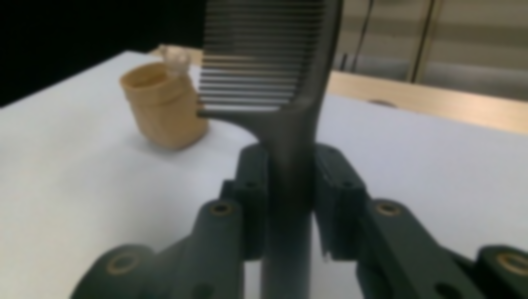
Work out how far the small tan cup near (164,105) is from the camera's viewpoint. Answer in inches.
10.8 in.

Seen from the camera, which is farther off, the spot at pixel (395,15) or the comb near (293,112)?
The spot at pixel (395,15).

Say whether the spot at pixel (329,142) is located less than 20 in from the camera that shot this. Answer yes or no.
Yes.

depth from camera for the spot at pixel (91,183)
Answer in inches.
11.2 in.

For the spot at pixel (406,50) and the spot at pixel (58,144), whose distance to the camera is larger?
The spot at pixel (406,50).

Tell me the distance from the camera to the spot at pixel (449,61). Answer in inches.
48.3 in.

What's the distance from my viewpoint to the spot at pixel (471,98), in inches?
13.8 in.

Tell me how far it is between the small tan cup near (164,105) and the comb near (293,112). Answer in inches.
8.7 in.

